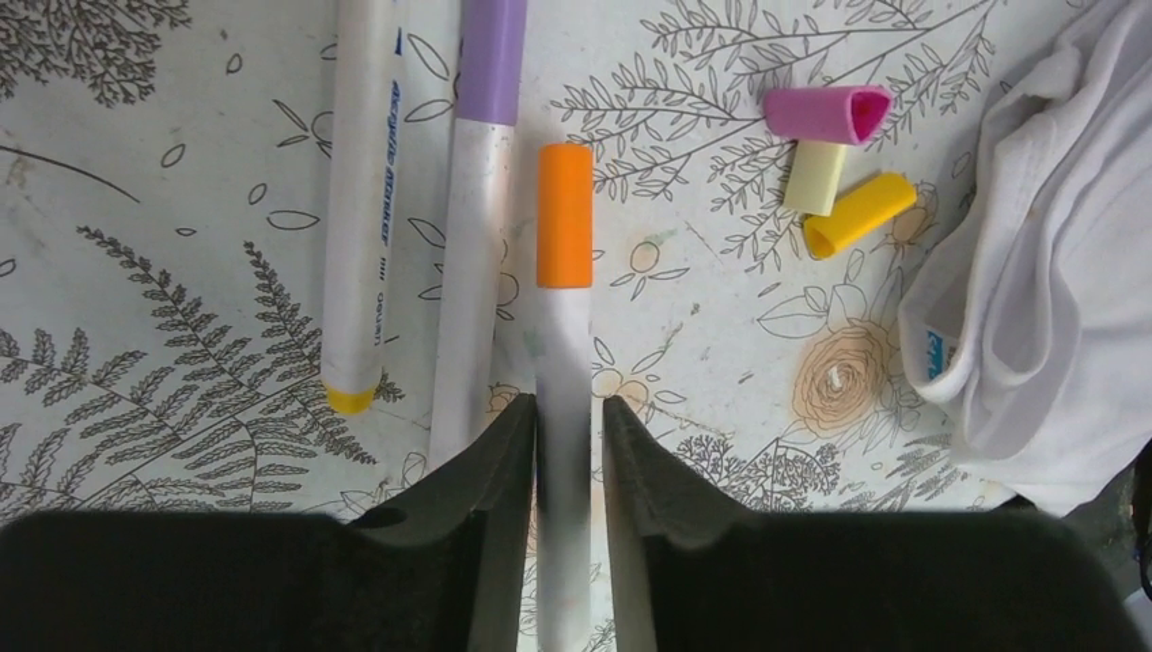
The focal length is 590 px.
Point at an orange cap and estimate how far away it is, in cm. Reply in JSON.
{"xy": [565, 159], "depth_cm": 11.8}
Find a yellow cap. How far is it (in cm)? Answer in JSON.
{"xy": [882, 197], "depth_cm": 16.2}
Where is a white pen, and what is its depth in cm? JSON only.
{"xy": [370, 67], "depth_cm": 10.9}
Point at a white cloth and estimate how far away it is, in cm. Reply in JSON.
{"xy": [1026, 302], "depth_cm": 16.7}
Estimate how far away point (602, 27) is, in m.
0.13
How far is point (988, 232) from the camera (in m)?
0.16
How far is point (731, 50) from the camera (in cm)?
14.1
